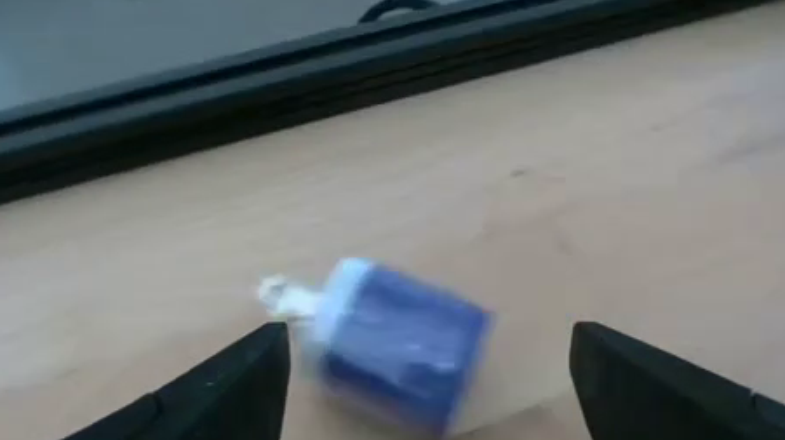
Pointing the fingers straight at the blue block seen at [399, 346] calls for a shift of 0.5 centimeters left and 0.1 centimeters down.
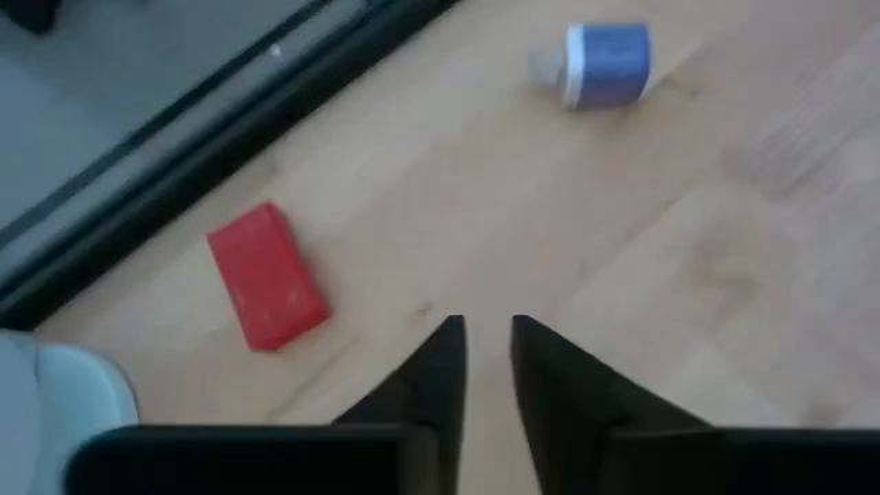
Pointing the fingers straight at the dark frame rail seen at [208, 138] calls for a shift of 12.8 centimeters left and 3.3 centimeters up.
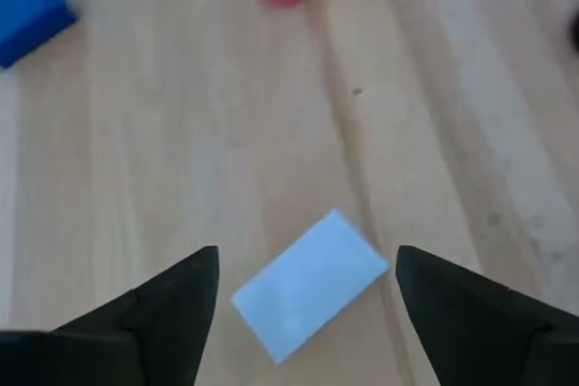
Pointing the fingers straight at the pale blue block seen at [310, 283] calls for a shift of 0.5 centimeters right and 2.9 centimeters down.
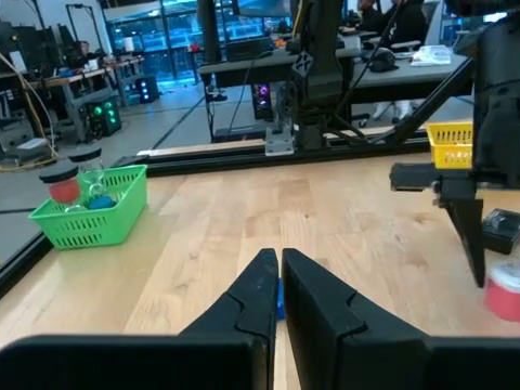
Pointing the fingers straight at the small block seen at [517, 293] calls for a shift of 18.9 centimeters right and 9.5 centimeters down.
